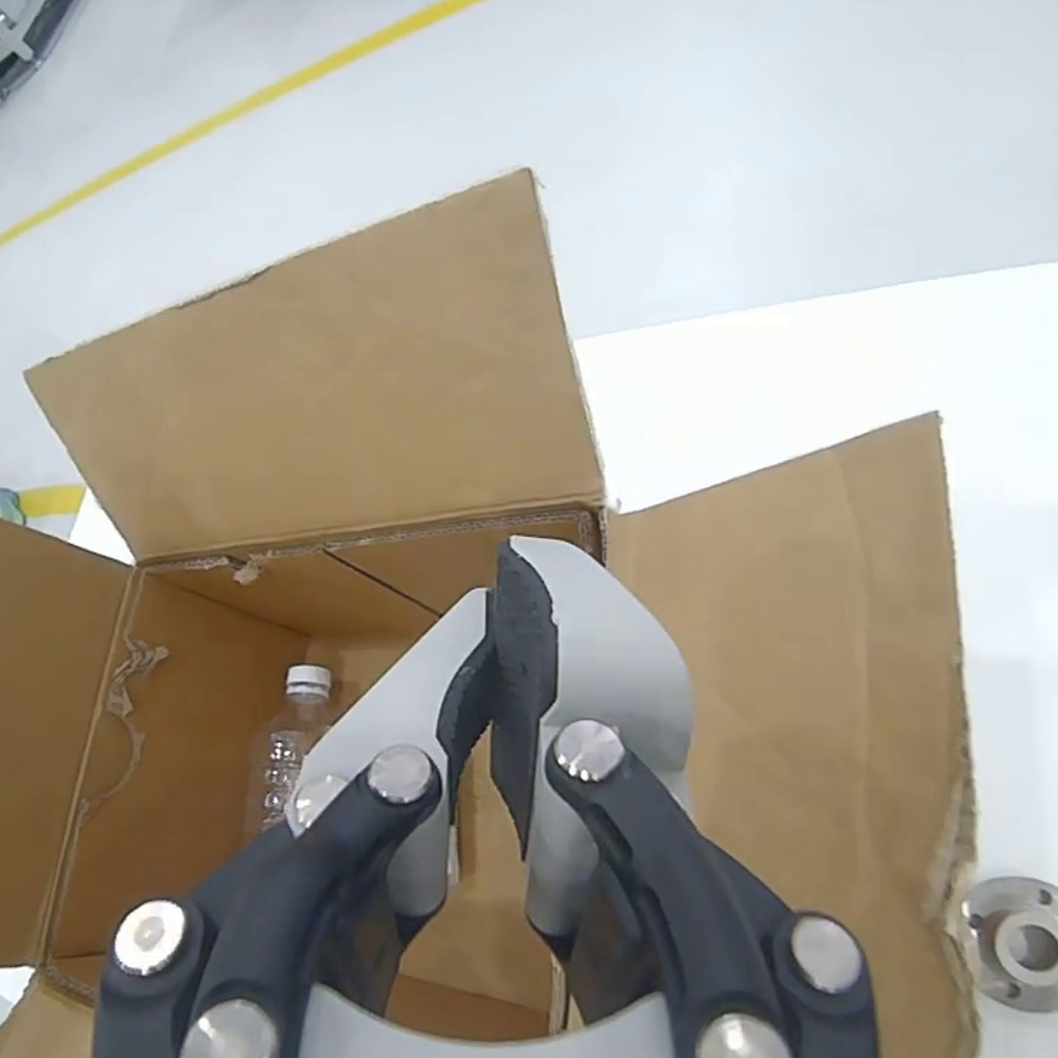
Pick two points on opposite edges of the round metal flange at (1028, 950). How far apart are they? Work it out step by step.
Physical size ≈ 5.5 cm
Edges: (1018, 1009), (1042, 880)
Size in pixels = √((1042 - 1018)² + (1009 - 880)²) = 131 px
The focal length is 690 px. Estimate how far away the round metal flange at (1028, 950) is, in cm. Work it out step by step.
Depth = focal length × physical size / size in pixels = 690 × 5.5 / 131 = 29.0 cm
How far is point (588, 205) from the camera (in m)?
1.357
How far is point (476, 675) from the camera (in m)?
0.110
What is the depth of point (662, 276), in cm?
121.8
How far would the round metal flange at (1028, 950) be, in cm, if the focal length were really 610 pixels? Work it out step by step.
Depth = focal length × physical size / size in pixels = 610 × 5.5 / 131 = 25.6 cm
